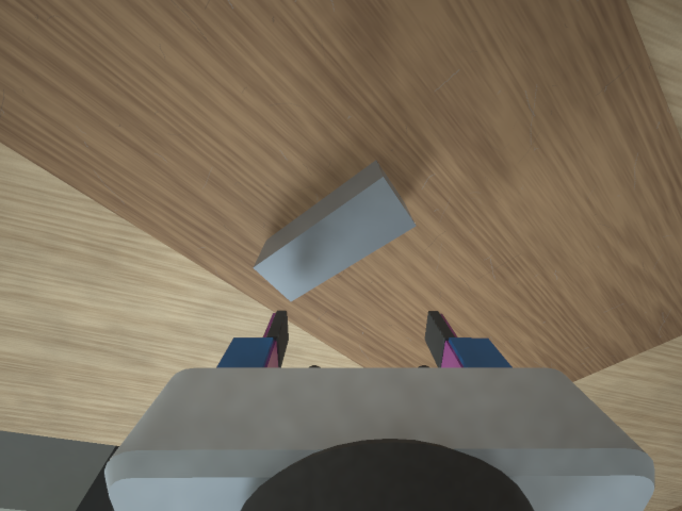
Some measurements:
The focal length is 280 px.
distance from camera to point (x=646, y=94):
5 inches
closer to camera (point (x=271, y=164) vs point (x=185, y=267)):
point (x=271, y=164)
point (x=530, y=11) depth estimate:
4 inches
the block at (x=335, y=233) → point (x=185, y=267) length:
5 inches
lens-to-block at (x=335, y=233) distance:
5 inches
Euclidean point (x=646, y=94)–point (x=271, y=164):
7 inches
